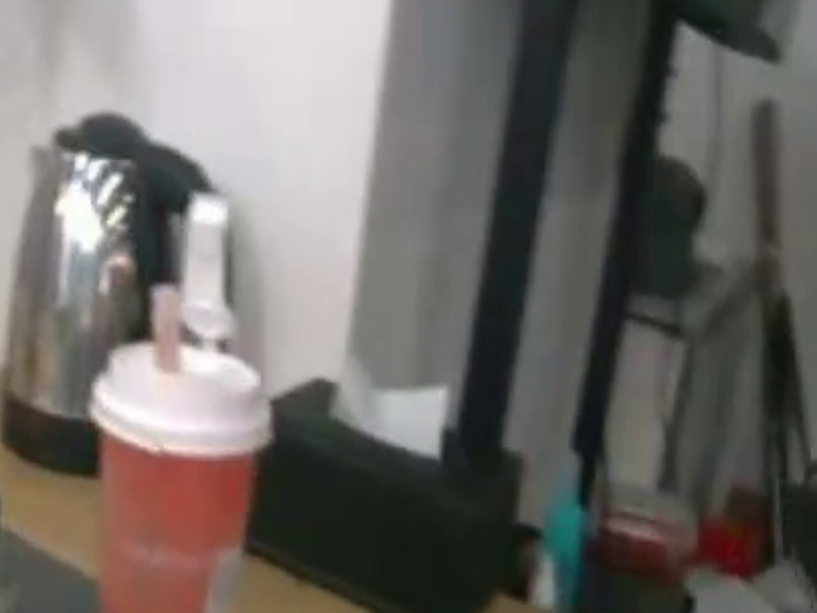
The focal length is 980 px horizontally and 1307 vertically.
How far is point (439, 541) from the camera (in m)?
0.75
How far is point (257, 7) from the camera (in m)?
0.88
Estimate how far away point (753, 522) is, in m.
2.70
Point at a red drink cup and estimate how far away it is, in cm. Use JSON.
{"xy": [185, 431], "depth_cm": 45.3}
